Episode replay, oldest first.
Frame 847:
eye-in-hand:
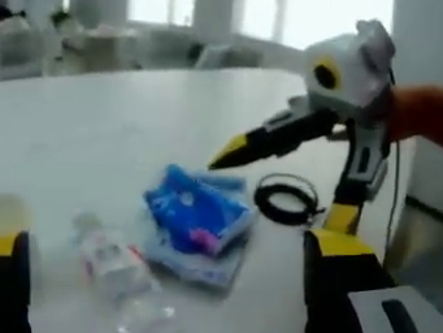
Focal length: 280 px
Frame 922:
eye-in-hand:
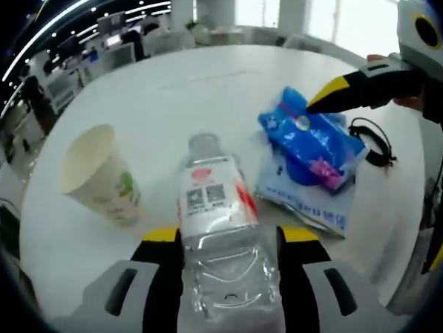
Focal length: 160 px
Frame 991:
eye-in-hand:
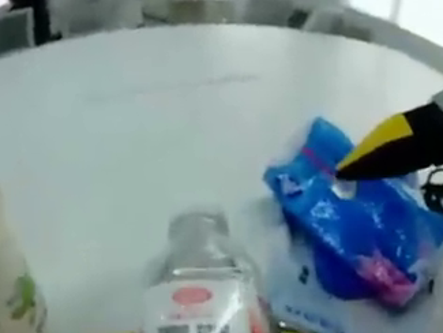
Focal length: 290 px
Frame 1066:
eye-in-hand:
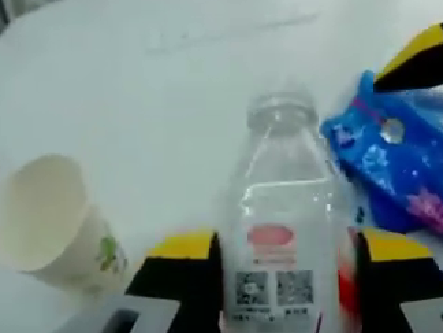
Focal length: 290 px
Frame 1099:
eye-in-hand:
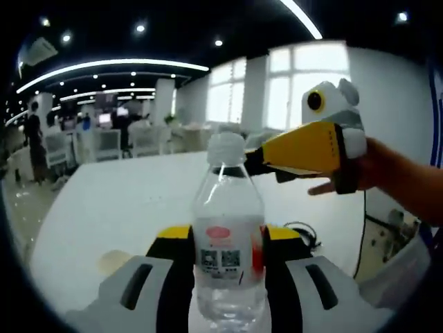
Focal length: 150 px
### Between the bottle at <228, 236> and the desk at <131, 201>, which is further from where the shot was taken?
the desk

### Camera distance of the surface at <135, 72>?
approximately 3458 mm

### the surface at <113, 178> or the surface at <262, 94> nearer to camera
the surface at <113, 178>

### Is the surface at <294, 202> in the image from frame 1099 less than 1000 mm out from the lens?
yep

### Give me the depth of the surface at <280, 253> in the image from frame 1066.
approximately 88 mm

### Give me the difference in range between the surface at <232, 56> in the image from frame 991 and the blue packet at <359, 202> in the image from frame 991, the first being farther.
approximately 405 mm

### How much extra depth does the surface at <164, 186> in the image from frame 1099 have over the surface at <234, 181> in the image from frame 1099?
approximately 473 mm

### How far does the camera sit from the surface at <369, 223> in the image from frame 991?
approximately 164 mm

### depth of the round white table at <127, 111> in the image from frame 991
approximately 334 mm

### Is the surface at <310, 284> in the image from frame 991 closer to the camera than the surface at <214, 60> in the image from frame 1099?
yep

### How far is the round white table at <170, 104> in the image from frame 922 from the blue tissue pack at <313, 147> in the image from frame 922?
approximately 253 mm

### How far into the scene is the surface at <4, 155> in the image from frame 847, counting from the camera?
approximately 393 mm

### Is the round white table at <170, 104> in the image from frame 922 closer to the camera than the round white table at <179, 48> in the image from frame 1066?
yep

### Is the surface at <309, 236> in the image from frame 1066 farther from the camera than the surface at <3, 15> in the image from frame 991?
nope

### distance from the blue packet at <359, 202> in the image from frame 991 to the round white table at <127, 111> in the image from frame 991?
approximately 273 mm

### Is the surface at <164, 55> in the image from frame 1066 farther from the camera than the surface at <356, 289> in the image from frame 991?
yep

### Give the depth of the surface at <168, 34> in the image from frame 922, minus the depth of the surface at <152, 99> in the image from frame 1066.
1064 mm

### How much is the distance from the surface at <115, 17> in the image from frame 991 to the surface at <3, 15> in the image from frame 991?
approximately 830 mm

